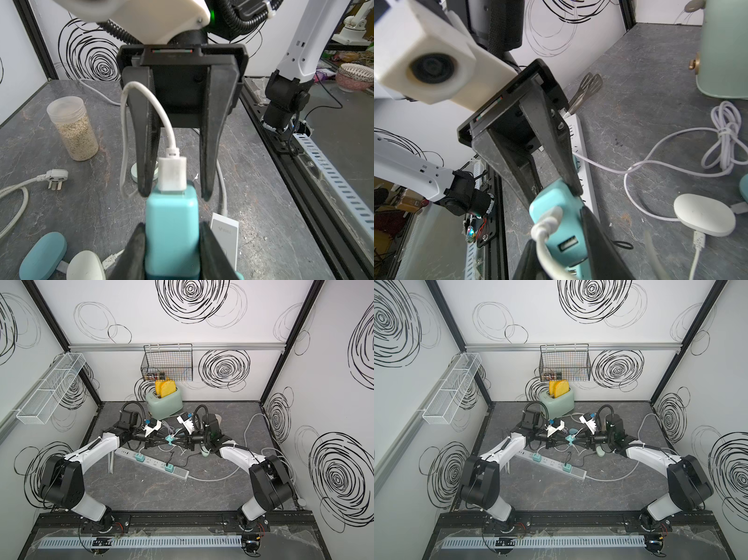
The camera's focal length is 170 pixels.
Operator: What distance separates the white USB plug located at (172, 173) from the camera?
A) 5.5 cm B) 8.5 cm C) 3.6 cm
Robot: B) 8.5 cm
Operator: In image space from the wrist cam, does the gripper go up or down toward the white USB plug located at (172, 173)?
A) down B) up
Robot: B) up
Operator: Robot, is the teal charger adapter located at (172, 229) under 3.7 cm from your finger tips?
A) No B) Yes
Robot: B) Yes
